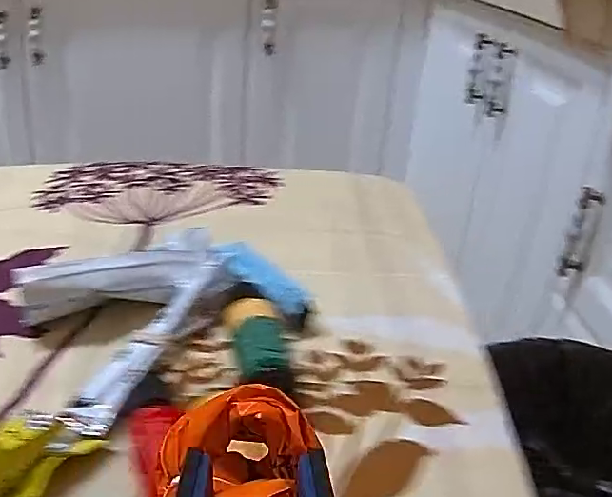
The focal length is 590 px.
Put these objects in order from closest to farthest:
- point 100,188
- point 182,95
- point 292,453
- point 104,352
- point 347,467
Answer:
point 292,453 < point 347,467 < point 104,352 < point 100,188 < point 182,95

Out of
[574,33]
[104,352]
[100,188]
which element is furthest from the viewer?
[574,33]

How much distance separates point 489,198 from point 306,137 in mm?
439

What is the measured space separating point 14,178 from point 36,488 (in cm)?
30.0

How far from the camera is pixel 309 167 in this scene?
1236 millimetres

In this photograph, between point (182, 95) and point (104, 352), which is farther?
point (182, 95)

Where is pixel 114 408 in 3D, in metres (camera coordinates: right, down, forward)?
(-0.073, 0.060, 0.210)

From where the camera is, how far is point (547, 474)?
0.41 meters

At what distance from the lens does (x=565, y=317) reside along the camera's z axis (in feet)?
2.29

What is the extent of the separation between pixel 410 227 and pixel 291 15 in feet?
2.69

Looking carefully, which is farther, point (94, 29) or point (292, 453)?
point (94, 29)

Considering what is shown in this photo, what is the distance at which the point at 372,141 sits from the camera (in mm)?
1229

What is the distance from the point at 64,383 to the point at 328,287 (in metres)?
0.14

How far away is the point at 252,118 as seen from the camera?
1161 mm

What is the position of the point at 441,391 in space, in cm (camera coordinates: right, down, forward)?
(5.9, 6.0, 24.2)

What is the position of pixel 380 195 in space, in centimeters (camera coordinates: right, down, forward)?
(5.2, -3.7, 41.0)

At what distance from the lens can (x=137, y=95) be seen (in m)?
1.09

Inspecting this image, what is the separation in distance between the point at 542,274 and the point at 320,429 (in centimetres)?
62.2

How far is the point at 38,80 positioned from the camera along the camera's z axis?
1.03 meters

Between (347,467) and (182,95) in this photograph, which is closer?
(347,467)

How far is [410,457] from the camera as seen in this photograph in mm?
209

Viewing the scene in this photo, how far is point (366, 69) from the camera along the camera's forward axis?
1144mm

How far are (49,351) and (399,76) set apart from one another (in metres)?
1.04
